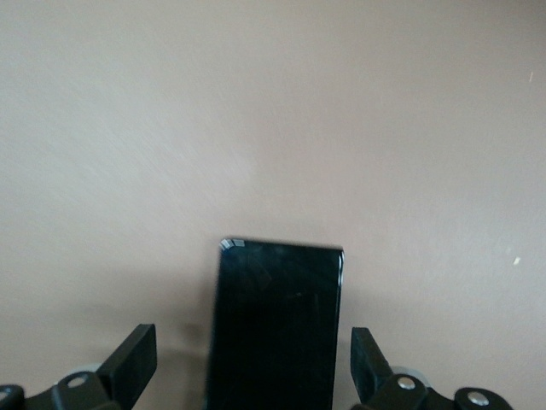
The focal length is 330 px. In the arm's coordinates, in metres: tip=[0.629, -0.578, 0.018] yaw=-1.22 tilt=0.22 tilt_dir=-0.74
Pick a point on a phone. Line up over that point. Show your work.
Phone: pixel (278, 325)
Going straight down, the gripper lands at: (254, 333)
Offset right in the picture ≈ 0.010 m
Offset up in the picture ≈ 0.007 m
Picture right, in the arm's axes = (cos(yaw), sin(yaw)) = (cos(-1.22), sin(-1.22)) = (0.344, -0.939)
Picture up, in the arm's axes = (-sin(yaw), cos(yaw)) = (0.939, 0.344)
Move = offset right × picture right + offset up × picture up = 0.010 × (0.344, -0.939) + 0.007 × (0.939, 0.344) = (0.010, -0.007) m
New position = tip + move = (0.629, -0.578) + (0.010, -0.007) = (0.639, -0.585) m
Distance to move = √(0.010² + (-0.007)²) = 0.012 m
Already lined up (within 0.02 m)? 0.012 < 0.02, so yes
